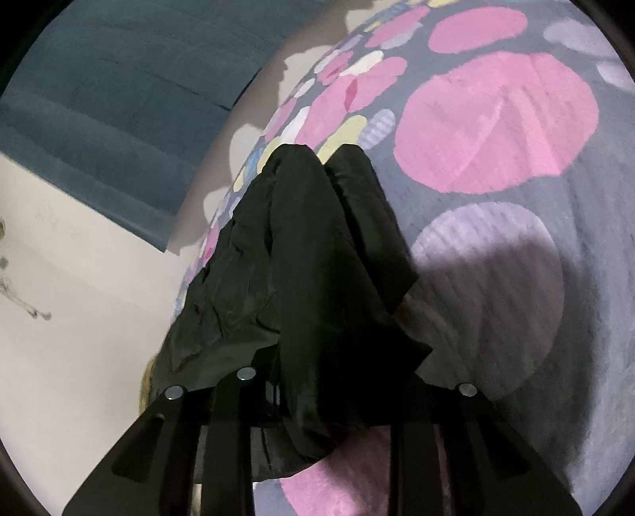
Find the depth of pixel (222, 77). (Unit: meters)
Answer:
0.430 m
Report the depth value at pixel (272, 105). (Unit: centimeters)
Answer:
60.3 cm
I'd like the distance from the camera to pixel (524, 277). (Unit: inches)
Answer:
2.5 in
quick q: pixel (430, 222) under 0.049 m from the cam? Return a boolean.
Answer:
False
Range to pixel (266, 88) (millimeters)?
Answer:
563 mm
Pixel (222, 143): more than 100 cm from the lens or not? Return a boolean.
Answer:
False
